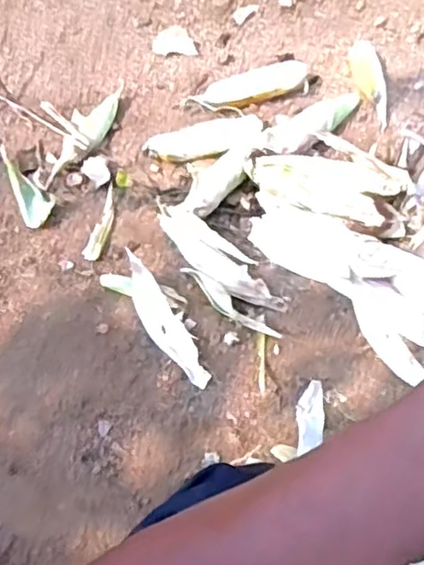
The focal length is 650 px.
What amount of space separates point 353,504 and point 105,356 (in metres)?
0.604

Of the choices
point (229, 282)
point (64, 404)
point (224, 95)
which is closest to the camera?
point (64, 404)

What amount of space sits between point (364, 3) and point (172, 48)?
36.1 cm

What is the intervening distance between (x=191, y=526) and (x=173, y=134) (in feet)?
2.893

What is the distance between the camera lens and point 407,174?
96.9 cm

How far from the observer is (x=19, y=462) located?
2.622 ft

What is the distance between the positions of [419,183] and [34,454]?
2.226 ft

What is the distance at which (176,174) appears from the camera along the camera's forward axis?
1.067 meters

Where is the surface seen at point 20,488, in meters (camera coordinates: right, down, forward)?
(-0.242, 0.261, 0.792)

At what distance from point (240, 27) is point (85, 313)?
639 millimetres

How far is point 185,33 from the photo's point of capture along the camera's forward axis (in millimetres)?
1185

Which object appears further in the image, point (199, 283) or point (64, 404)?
point (199, 283)

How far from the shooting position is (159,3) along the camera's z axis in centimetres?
120.1

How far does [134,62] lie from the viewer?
3.804 feet

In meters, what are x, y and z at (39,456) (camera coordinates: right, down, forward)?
(-0.219, 0.222, 0.802)

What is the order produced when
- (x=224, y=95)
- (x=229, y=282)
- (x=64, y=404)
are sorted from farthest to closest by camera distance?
(x=224, y=95)
(x=229, y=282)
(x=64, y=404)

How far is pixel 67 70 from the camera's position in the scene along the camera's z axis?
3.787 ft

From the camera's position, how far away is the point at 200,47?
3.879 ft

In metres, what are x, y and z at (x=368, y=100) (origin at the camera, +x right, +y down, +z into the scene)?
(0.260, -0.301, 1.120)

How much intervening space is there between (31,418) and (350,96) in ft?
2.447

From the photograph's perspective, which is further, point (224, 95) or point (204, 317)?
point (224, 95)

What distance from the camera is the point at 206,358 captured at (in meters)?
0.840
